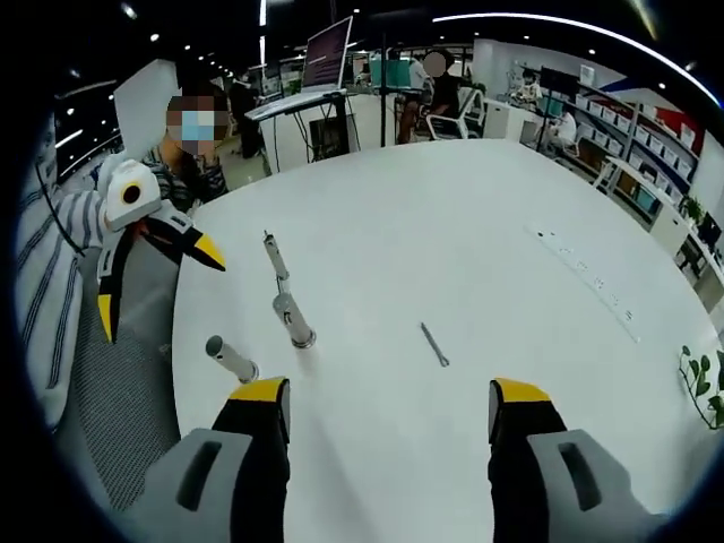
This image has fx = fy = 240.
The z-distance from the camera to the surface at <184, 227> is 0.206m.
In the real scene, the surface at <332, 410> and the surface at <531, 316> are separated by 0.238m, point to point.
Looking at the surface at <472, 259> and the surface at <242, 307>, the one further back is the surface at <472, 259>.
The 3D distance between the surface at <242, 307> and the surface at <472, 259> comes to 0.300m.
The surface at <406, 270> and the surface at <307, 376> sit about 0.167m from each other.
